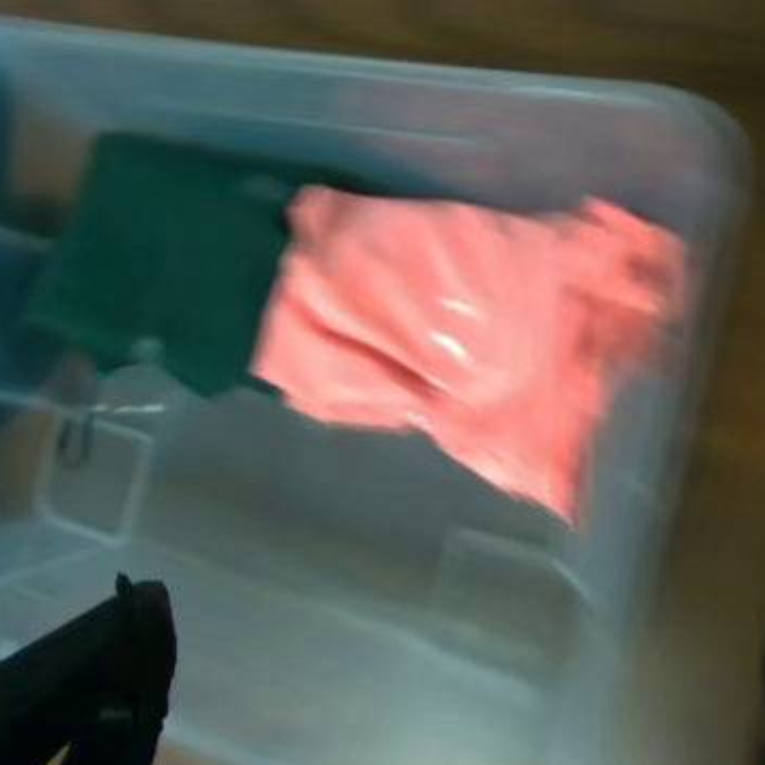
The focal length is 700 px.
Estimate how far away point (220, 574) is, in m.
0.411
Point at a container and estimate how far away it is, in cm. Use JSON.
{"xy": [406, 617], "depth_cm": 38.0}
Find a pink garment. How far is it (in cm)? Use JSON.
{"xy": [464, 315], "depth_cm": 33.2}
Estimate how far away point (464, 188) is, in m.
0.339
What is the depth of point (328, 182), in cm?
35.7
